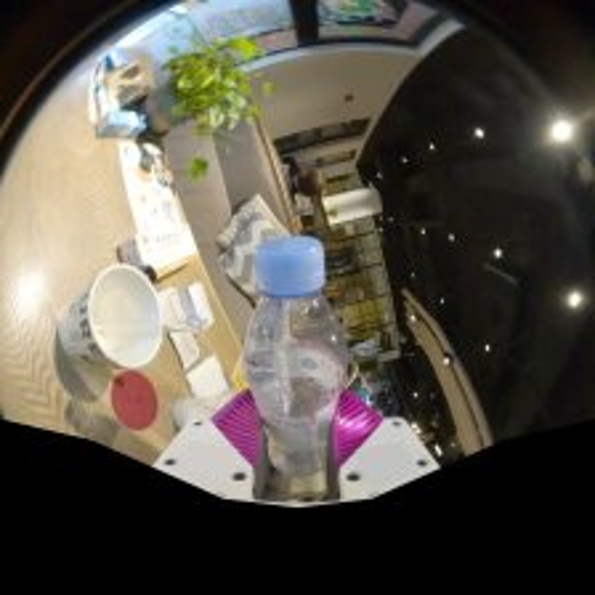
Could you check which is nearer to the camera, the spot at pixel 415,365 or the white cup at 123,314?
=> white cup at 123,314
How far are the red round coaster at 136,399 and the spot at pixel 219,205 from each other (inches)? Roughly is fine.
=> 42
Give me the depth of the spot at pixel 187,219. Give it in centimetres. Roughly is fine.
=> 85
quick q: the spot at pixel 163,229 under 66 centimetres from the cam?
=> Yes
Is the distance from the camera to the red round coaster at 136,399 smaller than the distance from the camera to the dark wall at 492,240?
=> Yes
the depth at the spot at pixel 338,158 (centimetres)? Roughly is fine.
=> 511
